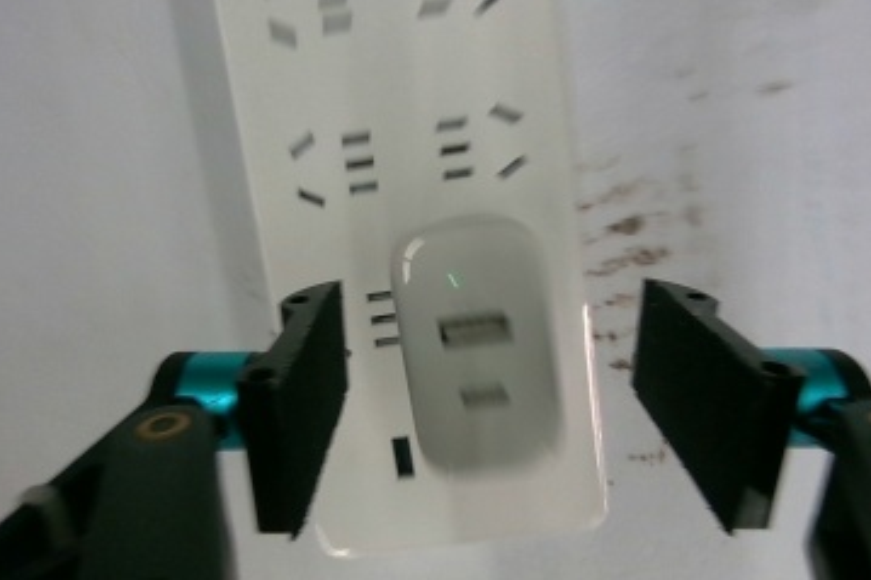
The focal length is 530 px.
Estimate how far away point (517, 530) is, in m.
0.15
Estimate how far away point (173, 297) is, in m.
0.17
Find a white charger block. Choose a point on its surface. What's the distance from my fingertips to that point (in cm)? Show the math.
Where the fingertips would meet: pixel (477, 319), depth: about 11.2 cm
White charger block: pixel (399, 95), depth: about 12.7 cm
Forward = object depth - fingertip depth = 12.7 - 11.2 = 1.5 cm
Right of the fingertips: about -1.8 cm
Down from the fingertips: about -5.3 cm
Distance = sqrt(forward^2 + right^2 + down^2) = sqrt(1.5^2 + (-1.8)^2 + (-5.3)^2) = 5.8 cm
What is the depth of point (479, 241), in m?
0.13
